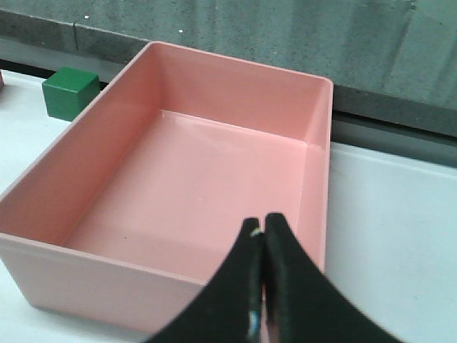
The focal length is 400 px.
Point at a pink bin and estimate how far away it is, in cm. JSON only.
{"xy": [198, 141], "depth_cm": 52.8}
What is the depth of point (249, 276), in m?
0.081
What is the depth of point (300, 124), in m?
0.550
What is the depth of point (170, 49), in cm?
51.0
